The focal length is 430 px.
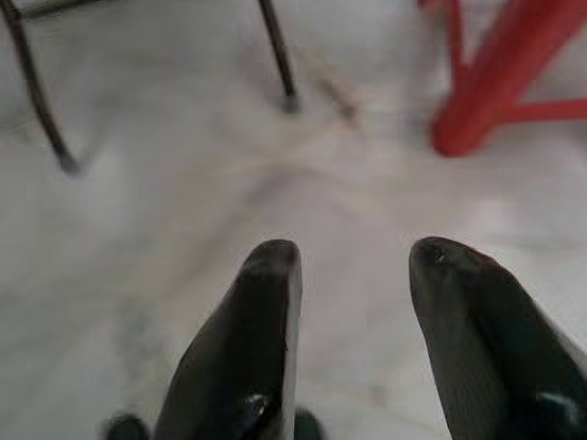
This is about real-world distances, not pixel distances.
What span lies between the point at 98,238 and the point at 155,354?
0.25 m

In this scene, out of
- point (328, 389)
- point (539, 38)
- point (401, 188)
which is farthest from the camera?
point (401, 188)

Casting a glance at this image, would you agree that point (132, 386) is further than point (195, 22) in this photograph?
No

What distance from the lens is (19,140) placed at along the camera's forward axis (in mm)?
837

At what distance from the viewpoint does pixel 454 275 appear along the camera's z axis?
0.249 feet

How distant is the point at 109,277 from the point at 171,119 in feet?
1.02

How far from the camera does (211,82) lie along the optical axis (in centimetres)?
82.7

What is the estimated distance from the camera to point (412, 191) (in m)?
0.74

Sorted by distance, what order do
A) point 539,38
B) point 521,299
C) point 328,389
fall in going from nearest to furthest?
point 521,299
point 539,38
point 328,389

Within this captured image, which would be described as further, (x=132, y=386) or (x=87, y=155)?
(x=87, y=155)

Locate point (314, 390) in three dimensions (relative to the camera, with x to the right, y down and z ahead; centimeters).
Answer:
(3.2, 25.3, 63.0)

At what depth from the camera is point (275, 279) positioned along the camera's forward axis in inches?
2.90

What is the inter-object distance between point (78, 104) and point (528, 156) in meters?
0.84

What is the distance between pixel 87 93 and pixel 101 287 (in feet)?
1.25

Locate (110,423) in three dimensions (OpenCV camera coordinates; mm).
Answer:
(-277, 310, 649)

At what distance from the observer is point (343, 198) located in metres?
0.75

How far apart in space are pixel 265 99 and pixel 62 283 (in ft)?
1.63

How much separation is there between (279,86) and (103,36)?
0.38 meters

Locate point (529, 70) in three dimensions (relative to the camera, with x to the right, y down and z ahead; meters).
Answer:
(0.273, -0.173, 0.496)

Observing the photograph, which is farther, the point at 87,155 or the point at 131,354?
the point at 87,155

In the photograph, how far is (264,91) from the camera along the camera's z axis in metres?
0.81

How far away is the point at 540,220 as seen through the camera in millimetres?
724

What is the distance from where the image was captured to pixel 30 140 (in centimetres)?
83.4
